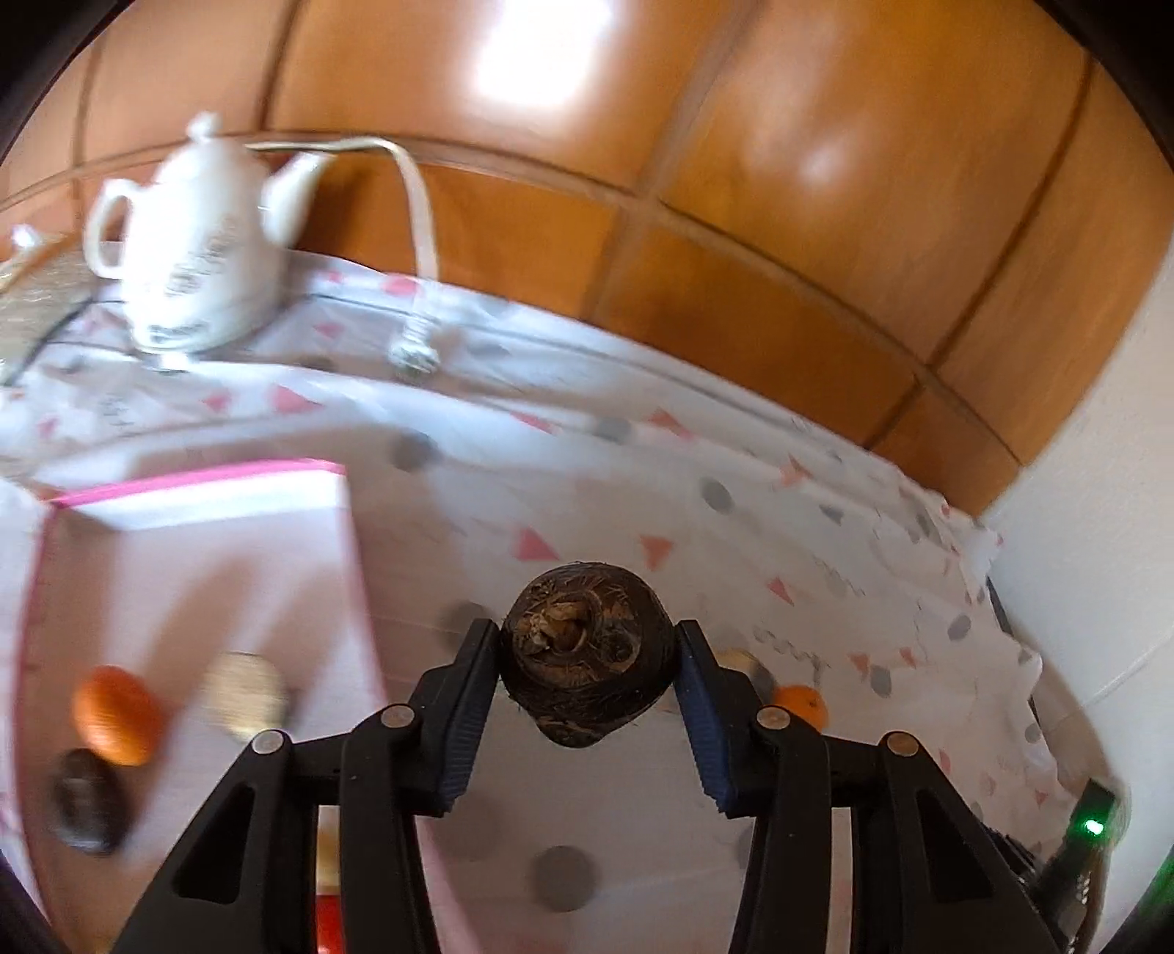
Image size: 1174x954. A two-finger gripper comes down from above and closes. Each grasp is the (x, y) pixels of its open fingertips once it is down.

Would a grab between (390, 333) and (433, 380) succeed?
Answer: Yes

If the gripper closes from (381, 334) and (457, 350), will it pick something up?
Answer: No

